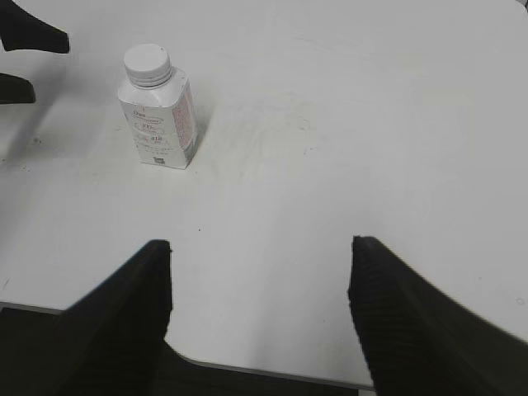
the bottle_width (inches) = 2.5
max dimension of the bottle (inches) = 4.9
